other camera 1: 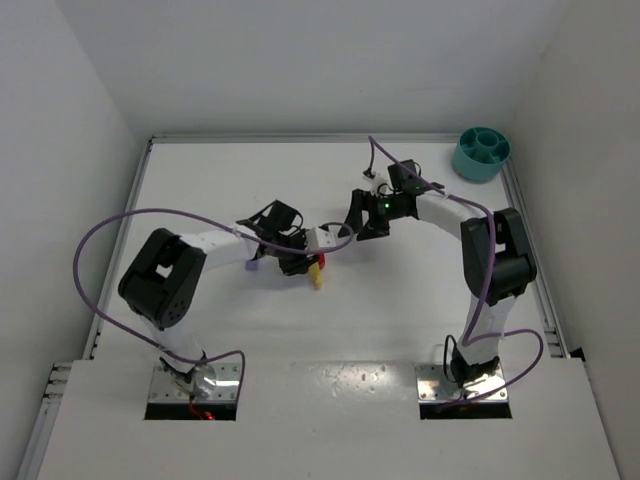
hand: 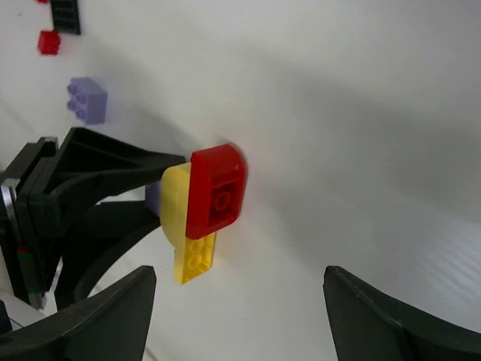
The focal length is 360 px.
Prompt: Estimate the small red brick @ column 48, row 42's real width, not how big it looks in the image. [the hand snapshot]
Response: 2.1 cm

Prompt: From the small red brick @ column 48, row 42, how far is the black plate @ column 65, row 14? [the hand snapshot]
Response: 3.9 cm

